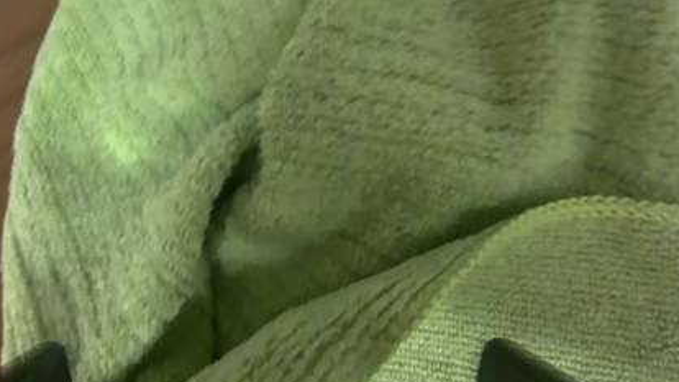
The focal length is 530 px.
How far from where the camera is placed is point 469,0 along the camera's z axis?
131 mm

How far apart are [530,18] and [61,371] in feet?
0.401

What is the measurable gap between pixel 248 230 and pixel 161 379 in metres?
0.044

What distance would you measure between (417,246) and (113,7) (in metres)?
0.103

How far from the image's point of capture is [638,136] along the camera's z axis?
0.422ft

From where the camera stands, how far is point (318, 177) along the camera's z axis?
0.130 metres

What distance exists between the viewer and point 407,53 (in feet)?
0.419

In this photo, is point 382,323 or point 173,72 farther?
point 173,72

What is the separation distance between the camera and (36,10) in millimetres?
188

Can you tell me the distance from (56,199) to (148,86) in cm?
4.1

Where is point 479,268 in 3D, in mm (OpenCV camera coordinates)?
(30, 17, 122)

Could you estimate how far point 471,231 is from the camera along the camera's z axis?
0.127 meters

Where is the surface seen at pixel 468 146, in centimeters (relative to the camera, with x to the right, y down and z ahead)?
(2.8, -1.0, 12.5)

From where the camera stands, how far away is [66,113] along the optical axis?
0.463 ft

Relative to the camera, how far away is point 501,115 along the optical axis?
126 millimetres

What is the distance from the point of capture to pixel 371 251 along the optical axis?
0.435 feet

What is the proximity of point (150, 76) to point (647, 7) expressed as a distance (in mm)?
122

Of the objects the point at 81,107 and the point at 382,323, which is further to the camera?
the point at 81,107

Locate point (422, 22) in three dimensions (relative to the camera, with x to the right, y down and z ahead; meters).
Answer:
(0.019, -0.040, 0.130)

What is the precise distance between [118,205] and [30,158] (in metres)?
0.030
